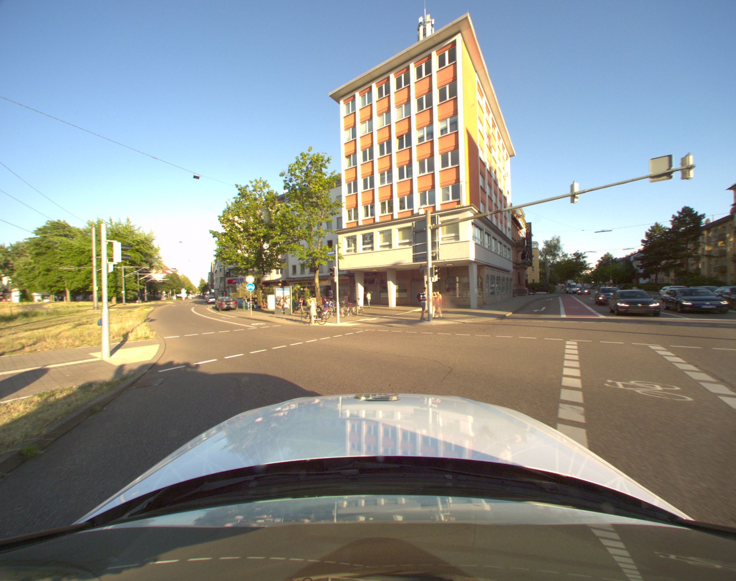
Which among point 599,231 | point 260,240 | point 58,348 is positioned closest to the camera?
point 58,348

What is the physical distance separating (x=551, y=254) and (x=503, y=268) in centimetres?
4919

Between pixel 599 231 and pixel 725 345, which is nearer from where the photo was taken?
pixel 725 345

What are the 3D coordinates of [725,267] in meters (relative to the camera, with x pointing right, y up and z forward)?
(60.39, 3.55, 47.21)

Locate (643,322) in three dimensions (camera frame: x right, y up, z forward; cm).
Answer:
(1169, -146, 1191)

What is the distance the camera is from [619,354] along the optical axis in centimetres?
629

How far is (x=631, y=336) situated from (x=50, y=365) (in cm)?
1570

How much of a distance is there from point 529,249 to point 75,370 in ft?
199

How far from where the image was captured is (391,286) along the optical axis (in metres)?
28.4

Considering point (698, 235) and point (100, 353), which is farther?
point (698, 235)

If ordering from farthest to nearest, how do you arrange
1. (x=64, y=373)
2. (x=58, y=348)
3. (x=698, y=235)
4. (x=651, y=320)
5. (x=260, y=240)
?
(x=698, y=235), (x=260, y=240), (x=651, y=320), (x=58, y=348), (x=64, y=373)

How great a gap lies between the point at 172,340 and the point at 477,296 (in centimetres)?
2189

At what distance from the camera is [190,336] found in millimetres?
11153

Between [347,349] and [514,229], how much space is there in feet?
153

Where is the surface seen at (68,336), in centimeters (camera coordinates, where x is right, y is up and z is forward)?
(-1203, -184, 1086)

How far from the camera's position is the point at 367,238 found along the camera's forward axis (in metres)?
27.3

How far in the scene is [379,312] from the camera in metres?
23.5

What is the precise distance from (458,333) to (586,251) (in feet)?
244

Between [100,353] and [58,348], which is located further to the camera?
[58,348]

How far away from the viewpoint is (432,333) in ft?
34.6

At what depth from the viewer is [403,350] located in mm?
7450

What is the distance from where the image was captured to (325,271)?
3985 centimetres

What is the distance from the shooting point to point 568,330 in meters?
10.5
